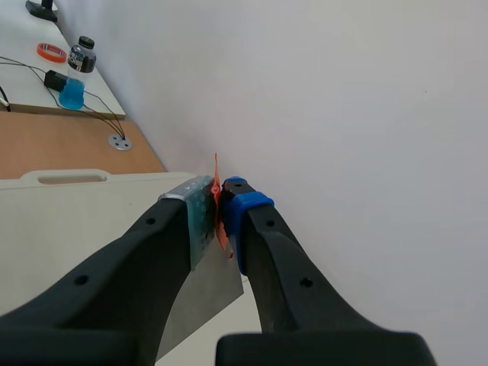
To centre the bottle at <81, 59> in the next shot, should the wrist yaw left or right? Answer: left
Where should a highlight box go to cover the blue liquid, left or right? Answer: left
